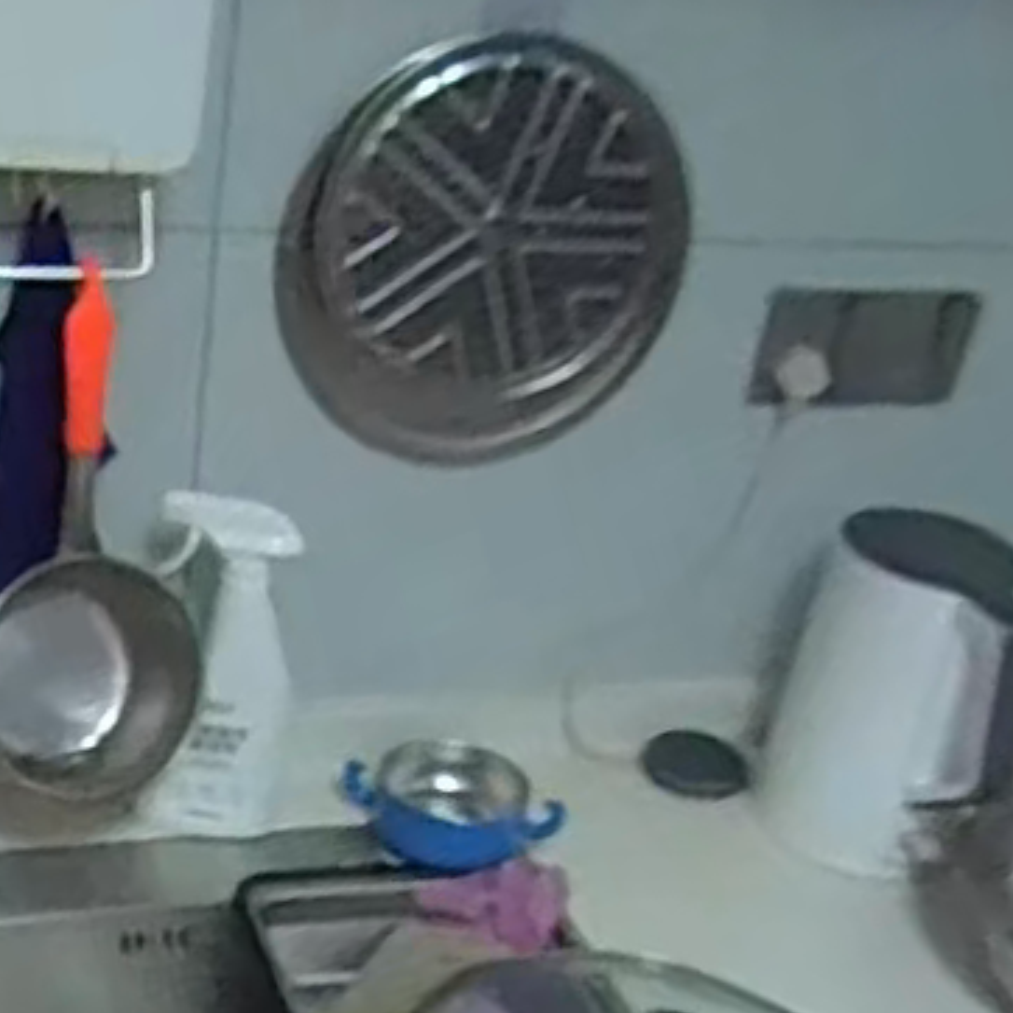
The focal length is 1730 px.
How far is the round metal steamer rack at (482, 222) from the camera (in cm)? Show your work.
Edge pixels: (482, 35), (482, 463)
True size ~ 28.0 cm
Size in pixels = 463 - 35 = 428 px
Depth = focal length * true size / size in pixels = 1730 * 28.0 / 428 = 113.2 cm
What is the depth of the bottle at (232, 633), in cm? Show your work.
Edge pixels: (230, 495), (206, 836)
True size ~ 23.2 cm
Size in pixels = sqrt((230 - 206)**2 + (836 - 495)**2) = 342 px
Depth = focal length * true size / size in pixels = 1730 * 23.2 / 342 = 117.4 cm
